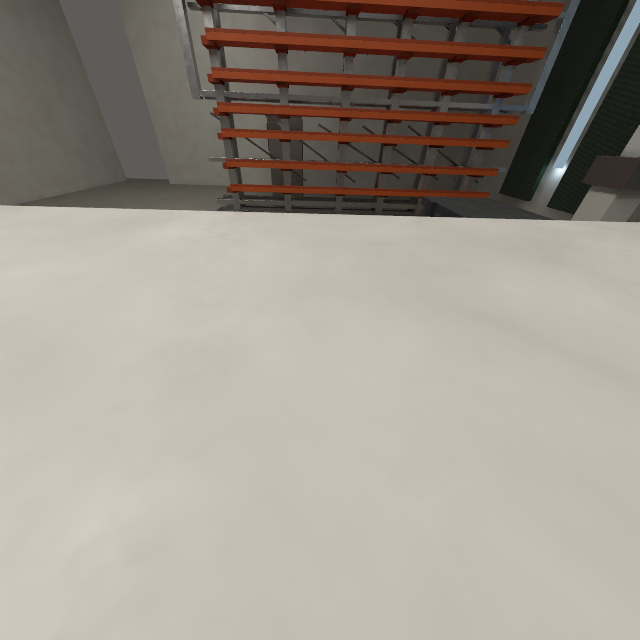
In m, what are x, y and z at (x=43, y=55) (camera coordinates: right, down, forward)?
(-5.058, -4.839, 4.478)

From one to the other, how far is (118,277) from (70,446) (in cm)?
28.8

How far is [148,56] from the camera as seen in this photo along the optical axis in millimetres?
4948

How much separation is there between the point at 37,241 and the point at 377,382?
700mm

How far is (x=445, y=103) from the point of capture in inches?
125.62

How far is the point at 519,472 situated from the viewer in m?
0.168

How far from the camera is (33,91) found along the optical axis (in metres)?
4.321

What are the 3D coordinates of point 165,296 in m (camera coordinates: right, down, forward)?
(-0.212, -0.032, 0.336)

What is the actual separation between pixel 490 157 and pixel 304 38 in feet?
14.892

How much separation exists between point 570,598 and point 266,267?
1.429ft

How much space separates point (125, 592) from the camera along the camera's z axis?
11.8cm

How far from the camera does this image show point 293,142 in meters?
4.072

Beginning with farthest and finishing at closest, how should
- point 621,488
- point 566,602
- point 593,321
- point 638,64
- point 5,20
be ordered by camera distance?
point 5,20
point 638,64
point 593,321
point 621,488
point 566,602

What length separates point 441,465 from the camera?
6.69 inches

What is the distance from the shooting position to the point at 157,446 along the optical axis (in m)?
0.174

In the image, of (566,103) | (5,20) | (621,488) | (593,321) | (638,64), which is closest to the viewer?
(621,488)

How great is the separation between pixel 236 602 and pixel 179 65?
25.662 feet

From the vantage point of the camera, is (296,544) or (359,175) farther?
(359,175)

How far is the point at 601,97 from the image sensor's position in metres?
3.208

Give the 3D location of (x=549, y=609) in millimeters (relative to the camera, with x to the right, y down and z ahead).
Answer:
(111, 140, 118)

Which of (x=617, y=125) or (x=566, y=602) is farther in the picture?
(x=617, y=125)

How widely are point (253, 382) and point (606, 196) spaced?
236.1 centimetres

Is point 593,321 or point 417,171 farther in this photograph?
point 417,171
